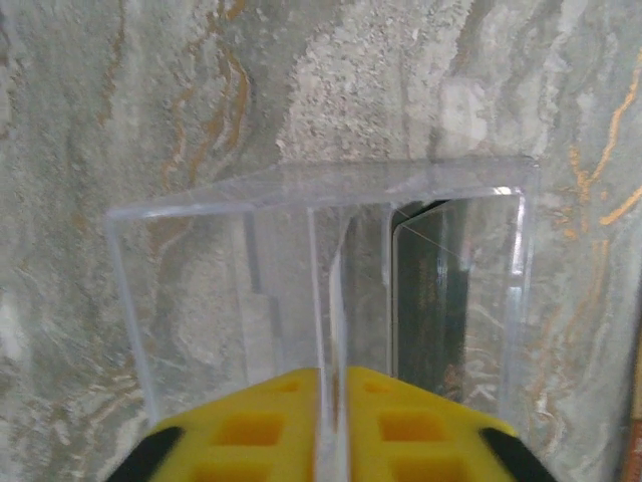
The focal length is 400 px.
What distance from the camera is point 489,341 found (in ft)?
0.505

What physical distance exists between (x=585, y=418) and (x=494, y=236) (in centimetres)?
8.8

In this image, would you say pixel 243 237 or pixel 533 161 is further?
pixel 243 237

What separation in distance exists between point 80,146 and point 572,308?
20.2cm

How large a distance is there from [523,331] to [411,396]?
0.098m

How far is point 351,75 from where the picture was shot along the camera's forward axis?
0.440 feet

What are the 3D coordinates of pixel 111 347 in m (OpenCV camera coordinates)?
(-0.102, 0.051, 0.186)

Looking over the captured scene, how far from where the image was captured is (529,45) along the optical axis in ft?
0.404

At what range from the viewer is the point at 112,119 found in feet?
0.499

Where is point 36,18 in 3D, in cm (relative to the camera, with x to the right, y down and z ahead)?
(-10.7, -8.3, 14.5)

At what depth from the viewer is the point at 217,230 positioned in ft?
0.520

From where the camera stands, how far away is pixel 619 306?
0.143m

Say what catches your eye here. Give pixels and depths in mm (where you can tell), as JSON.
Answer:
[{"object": "box", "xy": [202, 302], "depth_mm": 170}, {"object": "dark credit card", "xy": [431, 302]}]

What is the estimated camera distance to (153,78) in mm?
145

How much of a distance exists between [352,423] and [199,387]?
0.141 metres

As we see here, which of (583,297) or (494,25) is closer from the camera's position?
(494,25)

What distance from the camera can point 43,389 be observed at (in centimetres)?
20.1
